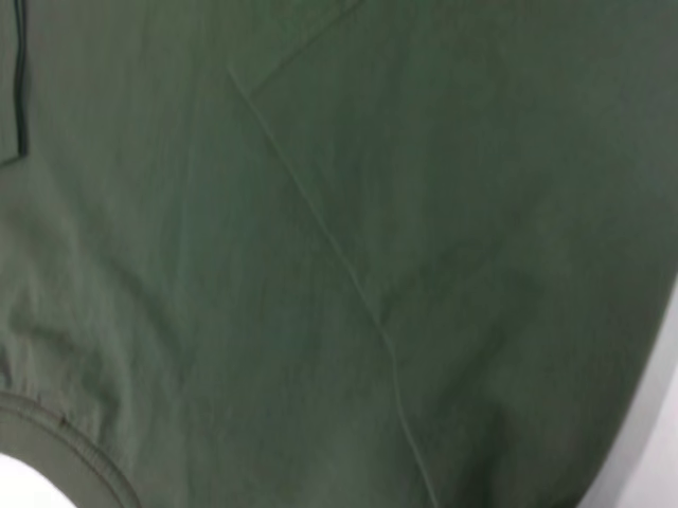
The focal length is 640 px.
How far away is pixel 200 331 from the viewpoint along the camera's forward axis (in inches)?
10.47

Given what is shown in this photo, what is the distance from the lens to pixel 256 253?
25.7cm

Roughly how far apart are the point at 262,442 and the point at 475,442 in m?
0.082

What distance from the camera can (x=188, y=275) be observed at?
27.3 centimetres

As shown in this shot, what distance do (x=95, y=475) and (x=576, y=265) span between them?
220mm

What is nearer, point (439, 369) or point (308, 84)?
point (439, 369)

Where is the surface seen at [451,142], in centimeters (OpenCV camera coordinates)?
(3.7, -4.0, 22.3)

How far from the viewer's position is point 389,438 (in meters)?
0.226

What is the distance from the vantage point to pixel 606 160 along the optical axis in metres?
0.199

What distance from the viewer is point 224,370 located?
0.258m

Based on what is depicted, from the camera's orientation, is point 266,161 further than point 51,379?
No

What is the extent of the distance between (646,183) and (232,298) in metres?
0.156

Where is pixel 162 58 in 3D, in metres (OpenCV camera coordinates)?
(-0.084, -0.090, 0.296)

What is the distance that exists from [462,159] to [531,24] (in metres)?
0.048

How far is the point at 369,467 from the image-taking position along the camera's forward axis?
228 millimetres

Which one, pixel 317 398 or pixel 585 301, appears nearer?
pixel 585 301

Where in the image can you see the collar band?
(64,456)

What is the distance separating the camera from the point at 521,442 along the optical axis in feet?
0.686
